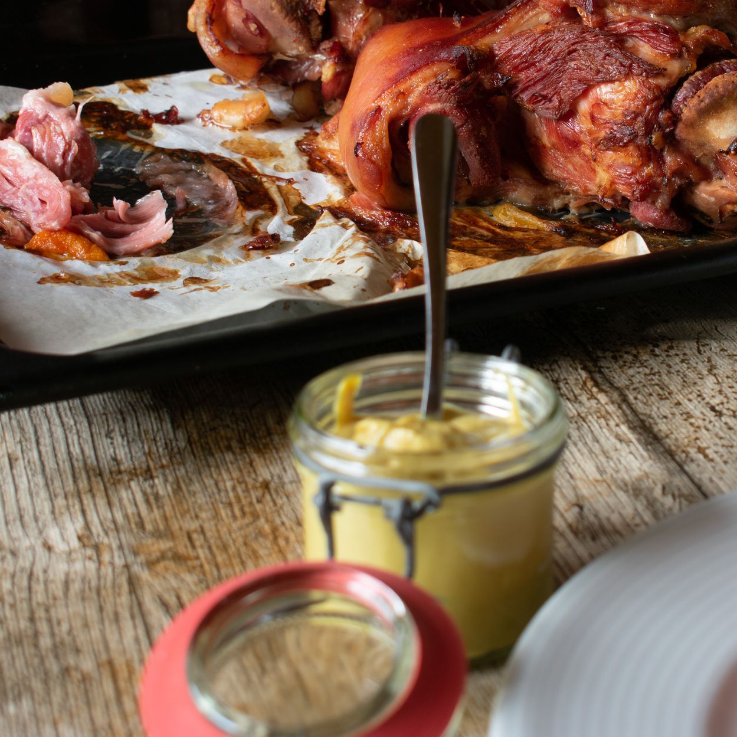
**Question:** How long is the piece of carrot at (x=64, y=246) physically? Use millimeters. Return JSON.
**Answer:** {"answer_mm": 33}

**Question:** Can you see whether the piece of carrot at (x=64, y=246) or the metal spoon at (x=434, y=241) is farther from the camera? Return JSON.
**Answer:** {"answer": "piece of carrot"}

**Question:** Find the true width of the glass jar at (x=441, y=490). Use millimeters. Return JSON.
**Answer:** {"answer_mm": 74}

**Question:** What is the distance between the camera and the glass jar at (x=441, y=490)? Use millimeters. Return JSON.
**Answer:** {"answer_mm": 516}

